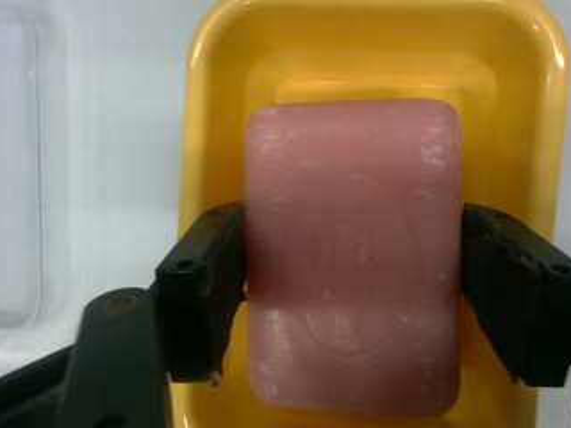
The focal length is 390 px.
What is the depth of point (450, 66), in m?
0.11
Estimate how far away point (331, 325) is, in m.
0.08
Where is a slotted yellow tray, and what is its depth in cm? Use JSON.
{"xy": [473, 54], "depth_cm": 10.4}
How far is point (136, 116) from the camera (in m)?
0.14
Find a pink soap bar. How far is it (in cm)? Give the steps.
Location: (354, 161)
Endpoints: (248, 257), (457, 257)
Apparent size = 457 - 248 = 209 px
Physical size ≈ 4.4 cm
Distance from the camera = focal length · physical size / apparent size = 390 · 4.4 / 209 = 8.2 cm
